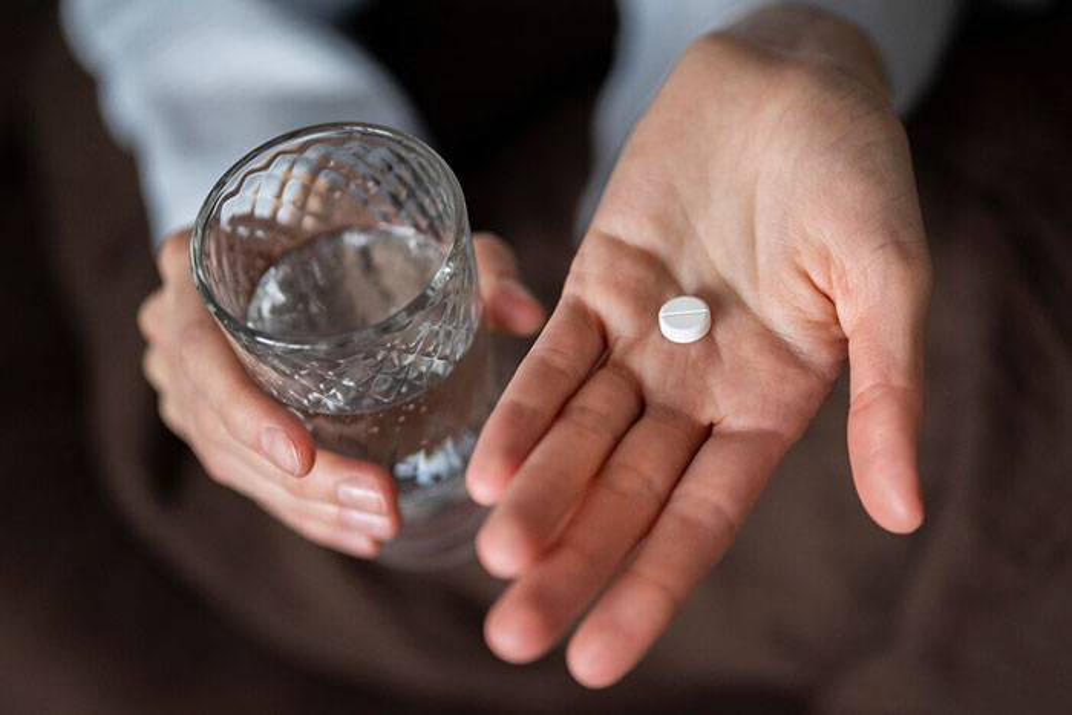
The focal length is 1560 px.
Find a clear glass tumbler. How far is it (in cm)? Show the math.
Pixel: (360, 311)
Edges: (284, 137), (461, 556)
Span in pixels = sqrt((461 - 284)**2 + (556 - 137)**2) = 455 px
Real span ~ 12.0 cm
Depth = focal length * real span / span in pixels = 1560 * 12.0 / 455 = 41.1 cm
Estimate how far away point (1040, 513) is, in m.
0.498
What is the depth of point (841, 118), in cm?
40.5
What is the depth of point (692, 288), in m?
0.416
